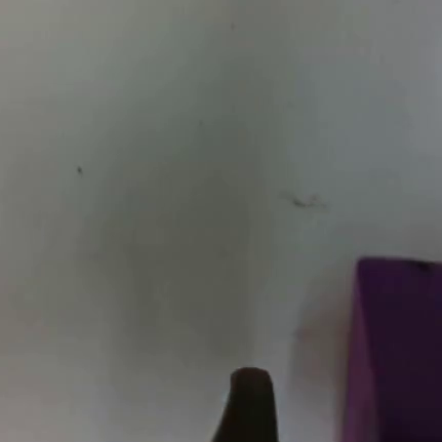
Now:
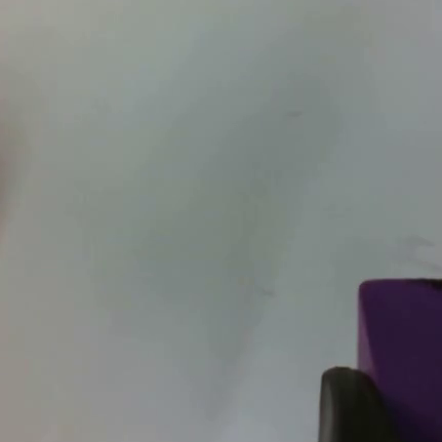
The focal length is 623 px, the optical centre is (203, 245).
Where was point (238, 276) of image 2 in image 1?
[219, 183]
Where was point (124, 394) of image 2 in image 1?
out of view
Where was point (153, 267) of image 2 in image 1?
out of view
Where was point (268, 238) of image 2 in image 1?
[278, 70]
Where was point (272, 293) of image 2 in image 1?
[310, 211]
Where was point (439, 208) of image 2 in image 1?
out of view
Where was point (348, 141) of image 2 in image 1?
out of view
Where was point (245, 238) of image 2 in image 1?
[220, 80]
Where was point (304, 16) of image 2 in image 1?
out of view
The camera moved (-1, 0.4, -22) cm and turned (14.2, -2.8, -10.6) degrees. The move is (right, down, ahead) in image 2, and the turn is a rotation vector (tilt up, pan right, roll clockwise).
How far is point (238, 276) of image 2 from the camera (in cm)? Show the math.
Same point in image 1: (219, 183)
Lens distortion: small
With the camera's turn undone = (219, 183) rotated by (-14.2, 2.8, 10.6) degrees = (247, 344)
Parallax in y = 344 - 276 = 68 px
Pixels from centre = 344 - 245 = 99 px
Depth = (focal length * move down - pixels from centre * move ahead) / parallax = (623 * 0.4 - 99 * (-22)) / 68 = (249.2 - (-2178)) / 68 = 2427.2 / 68 = 35.7 cm
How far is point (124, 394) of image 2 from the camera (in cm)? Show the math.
Same point in image 1: out of view, so can't triangulate
Depth by eye: about 34.9 cm
